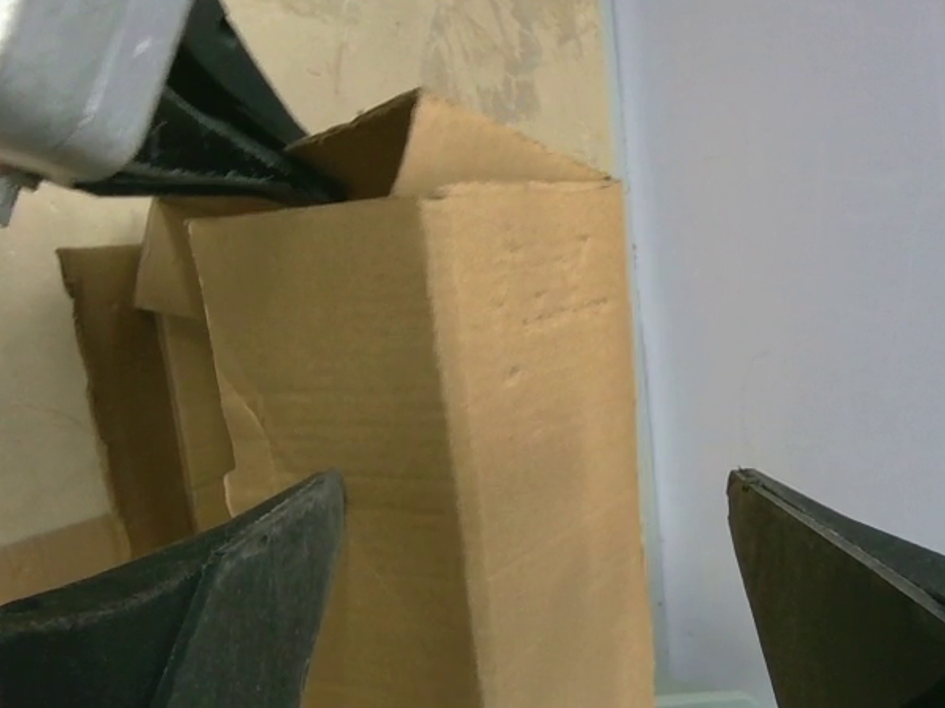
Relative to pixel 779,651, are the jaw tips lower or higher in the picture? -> Higher.
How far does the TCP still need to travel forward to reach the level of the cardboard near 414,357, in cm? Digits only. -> 1.1
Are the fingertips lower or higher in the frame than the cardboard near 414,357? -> Lower.
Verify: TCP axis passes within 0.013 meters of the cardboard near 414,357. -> No.
